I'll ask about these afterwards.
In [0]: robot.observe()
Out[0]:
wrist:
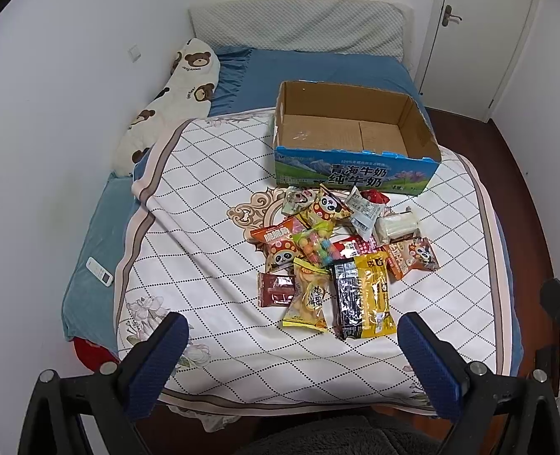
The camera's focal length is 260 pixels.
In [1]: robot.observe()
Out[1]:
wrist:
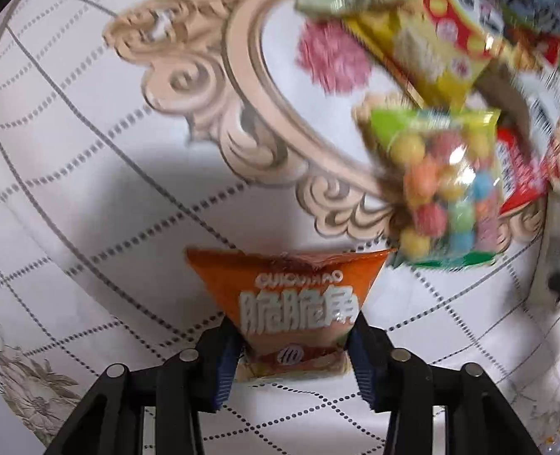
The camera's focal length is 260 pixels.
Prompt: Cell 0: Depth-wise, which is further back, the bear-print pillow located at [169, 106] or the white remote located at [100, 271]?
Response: bear-print pillow

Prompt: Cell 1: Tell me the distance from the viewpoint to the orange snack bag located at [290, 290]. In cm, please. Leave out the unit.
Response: 8.6

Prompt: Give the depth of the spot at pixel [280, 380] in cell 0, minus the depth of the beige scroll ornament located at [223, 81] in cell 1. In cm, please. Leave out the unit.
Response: 24.7

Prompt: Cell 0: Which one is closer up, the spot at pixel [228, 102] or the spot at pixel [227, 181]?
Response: spot at pixel [227, 181]

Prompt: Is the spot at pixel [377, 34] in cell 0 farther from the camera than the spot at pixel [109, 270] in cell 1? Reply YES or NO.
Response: YES

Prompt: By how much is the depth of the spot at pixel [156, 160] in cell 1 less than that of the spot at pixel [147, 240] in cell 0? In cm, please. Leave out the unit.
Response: 34.7

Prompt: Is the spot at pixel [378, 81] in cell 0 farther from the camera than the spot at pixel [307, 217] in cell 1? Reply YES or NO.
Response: YES

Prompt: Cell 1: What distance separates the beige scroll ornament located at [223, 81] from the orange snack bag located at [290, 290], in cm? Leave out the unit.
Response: 10.0

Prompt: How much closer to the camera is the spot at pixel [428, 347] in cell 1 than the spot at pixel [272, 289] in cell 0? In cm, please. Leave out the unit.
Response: 33.2

